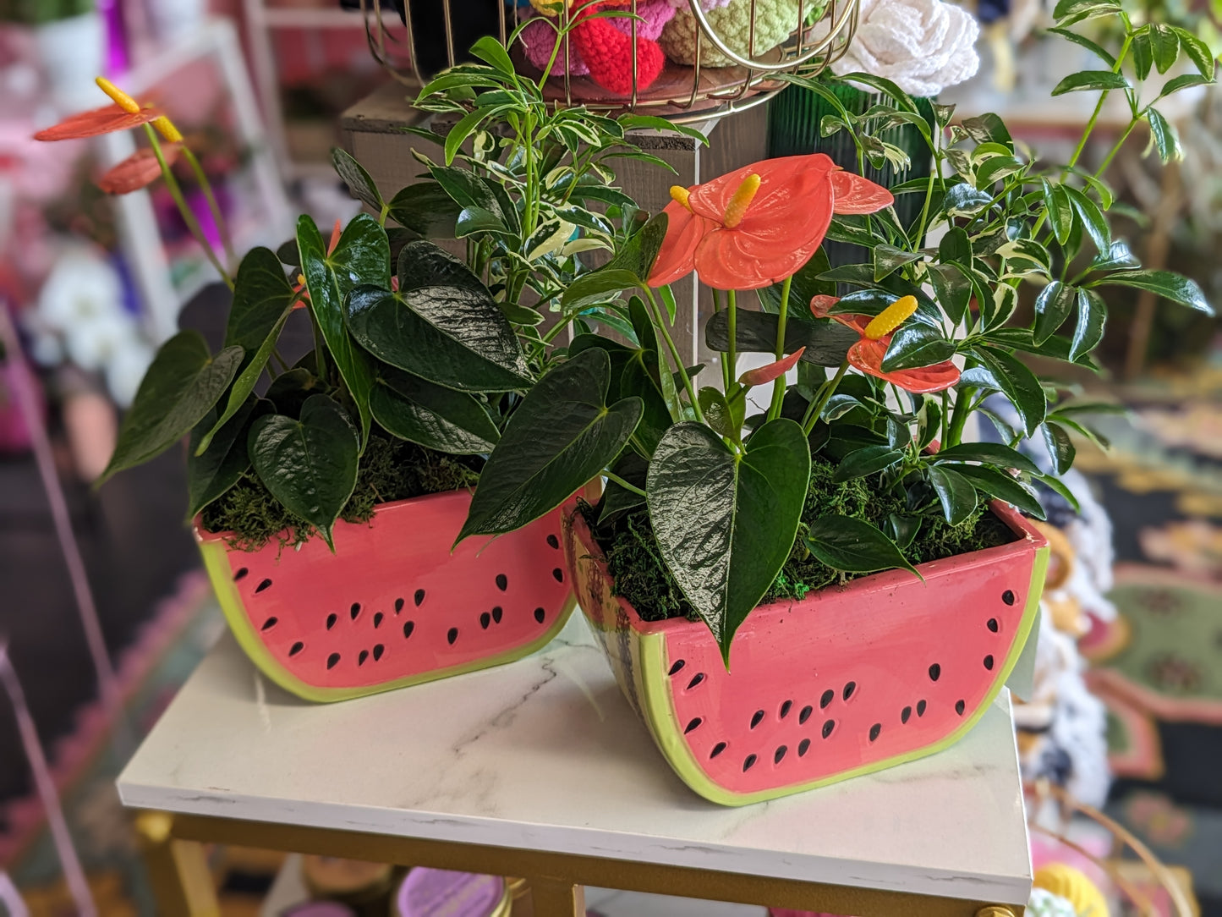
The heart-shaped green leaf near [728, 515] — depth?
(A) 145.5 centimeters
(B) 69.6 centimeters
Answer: B
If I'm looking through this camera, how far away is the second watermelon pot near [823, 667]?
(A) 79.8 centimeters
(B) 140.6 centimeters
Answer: A
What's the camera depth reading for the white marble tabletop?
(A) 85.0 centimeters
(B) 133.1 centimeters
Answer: A
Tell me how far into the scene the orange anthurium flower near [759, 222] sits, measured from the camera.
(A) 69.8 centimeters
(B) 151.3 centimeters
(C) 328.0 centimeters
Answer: A
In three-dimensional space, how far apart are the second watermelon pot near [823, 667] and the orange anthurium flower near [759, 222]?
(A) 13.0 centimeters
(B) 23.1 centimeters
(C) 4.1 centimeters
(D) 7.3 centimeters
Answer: B
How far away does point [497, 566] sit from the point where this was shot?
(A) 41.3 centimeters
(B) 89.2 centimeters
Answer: B
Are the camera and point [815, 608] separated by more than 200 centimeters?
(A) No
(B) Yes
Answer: A
